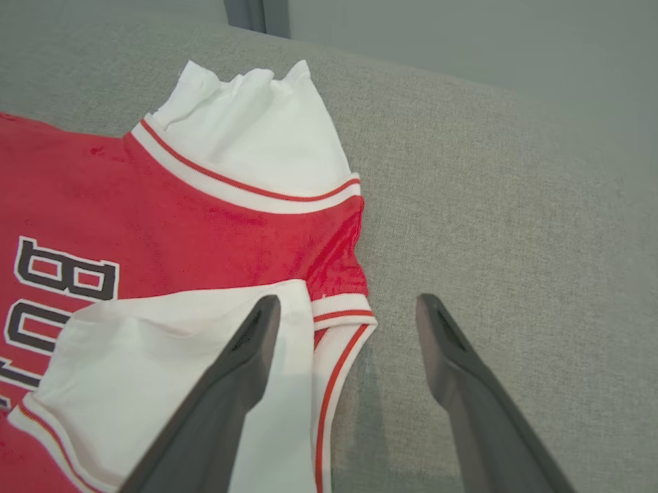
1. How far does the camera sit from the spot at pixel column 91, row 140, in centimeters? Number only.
22.8
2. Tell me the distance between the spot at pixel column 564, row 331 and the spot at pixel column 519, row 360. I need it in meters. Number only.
0.039
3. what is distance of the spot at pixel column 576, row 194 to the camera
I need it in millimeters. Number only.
252
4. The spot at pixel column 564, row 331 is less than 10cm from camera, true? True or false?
False
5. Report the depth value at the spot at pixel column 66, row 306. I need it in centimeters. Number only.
18.6
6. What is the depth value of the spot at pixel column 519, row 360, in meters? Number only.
0.195
